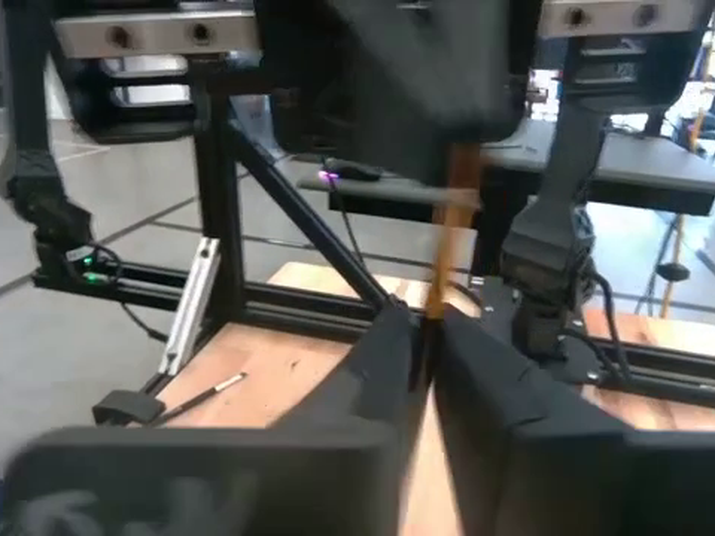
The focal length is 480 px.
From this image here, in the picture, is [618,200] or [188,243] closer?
[618,200]

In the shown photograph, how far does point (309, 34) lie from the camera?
0.361 ft

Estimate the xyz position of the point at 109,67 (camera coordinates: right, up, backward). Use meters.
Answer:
(-0.069, 0.056, -0.138)

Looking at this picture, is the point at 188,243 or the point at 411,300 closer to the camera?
the point at 411,300

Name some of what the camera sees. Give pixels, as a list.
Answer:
- wooden brush [447,224]

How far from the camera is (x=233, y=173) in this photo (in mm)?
516

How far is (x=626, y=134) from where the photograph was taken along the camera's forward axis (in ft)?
3.733

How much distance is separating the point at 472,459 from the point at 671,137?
135.0cm

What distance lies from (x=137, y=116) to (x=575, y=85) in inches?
5.45

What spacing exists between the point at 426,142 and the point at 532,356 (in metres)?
0.486

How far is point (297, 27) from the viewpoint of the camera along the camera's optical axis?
0.360 ft

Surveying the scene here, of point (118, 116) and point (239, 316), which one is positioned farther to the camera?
point (239, 316)

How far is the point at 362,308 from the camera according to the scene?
0.588m

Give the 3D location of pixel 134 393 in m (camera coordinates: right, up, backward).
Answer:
(-0.209, -0.119, -0.461)

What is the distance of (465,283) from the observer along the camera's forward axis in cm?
69.5

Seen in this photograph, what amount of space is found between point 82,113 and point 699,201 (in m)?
0.930

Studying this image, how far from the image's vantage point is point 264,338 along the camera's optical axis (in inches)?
22.22

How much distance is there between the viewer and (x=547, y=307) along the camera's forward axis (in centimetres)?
48.6
